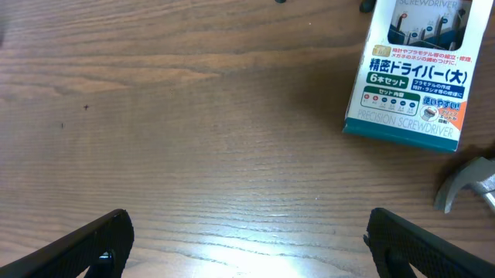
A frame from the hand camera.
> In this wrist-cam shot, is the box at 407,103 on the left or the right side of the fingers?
right
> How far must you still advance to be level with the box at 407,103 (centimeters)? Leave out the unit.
10.7
